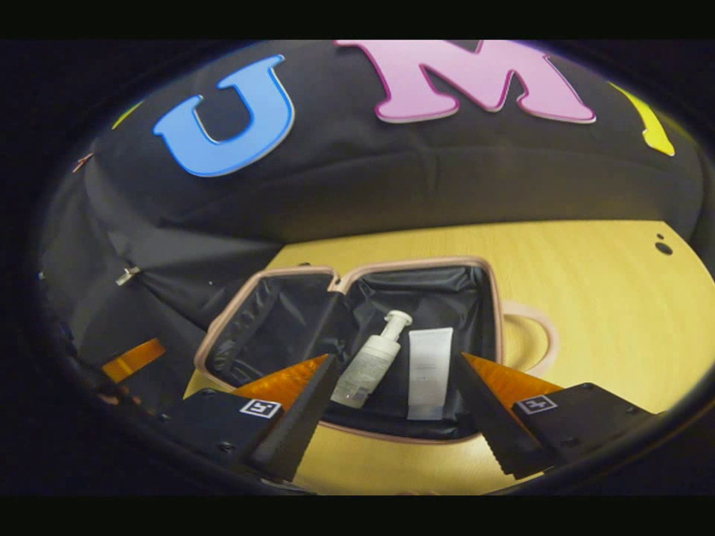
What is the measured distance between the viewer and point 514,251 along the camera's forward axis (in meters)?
0.358

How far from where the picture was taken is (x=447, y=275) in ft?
1.010

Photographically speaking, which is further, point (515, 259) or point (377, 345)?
point (515, 259)

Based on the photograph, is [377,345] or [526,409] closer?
[526,409]

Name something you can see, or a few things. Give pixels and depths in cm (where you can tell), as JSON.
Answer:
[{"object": "bottle", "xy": [372, 360], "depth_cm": 26.2}, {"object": "table", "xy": [602, 298]}, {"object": "tube", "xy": [428, 373], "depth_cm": 23.2}]

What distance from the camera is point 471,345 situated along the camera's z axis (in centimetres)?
24.1

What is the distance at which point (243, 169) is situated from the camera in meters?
0.383

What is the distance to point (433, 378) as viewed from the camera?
0.224 metres

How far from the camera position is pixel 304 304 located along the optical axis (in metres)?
0.356

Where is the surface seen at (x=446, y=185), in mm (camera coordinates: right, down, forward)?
(153, -167, 374)

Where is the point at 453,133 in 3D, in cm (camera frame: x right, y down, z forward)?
(13.7, -23.6, 28.5)

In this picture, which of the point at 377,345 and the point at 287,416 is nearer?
the point at 287,416

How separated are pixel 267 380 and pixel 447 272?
0.895 ft

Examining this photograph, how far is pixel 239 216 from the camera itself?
0.509 meters

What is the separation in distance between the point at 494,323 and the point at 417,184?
0.965ft

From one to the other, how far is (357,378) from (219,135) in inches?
19.75

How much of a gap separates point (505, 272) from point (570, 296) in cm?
12.2

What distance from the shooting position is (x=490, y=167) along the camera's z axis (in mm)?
317
